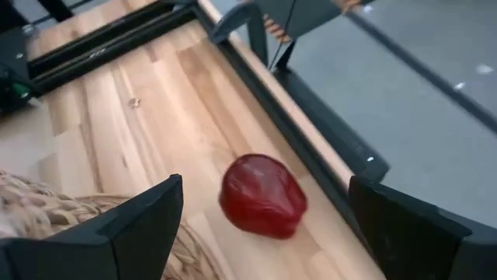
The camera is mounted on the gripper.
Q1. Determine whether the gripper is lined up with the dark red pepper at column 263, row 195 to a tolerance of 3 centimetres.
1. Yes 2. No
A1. 2

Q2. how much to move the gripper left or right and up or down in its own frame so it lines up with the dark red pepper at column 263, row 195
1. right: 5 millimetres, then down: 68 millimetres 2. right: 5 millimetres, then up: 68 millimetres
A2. 1

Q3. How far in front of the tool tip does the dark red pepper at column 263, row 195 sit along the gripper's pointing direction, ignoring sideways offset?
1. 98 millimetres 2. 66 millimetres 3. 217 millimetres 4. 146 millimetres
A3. 1

